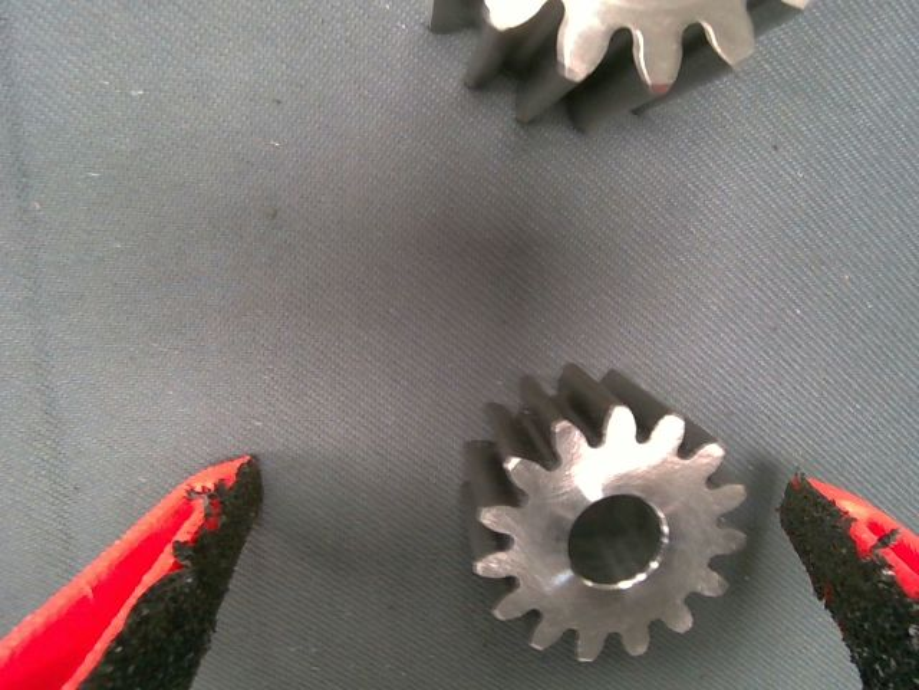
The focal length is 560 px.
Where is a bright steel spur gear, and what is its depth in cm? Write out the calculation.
Position in the image: (579, 545)
Opposite edges: (479, 444), (697, 592)
Size in pixels = √((697 - 479)² + (592 - 444)²) = 263 px
True size ≈ 4.2 cm
Distance = focal length · true size / size in pixels = 560 · 4.2 / 263 = 8.9 cm
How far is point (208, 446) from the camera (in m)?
0.097
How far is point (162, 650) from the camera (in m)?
0.065
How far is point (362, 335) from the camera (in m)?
0.096
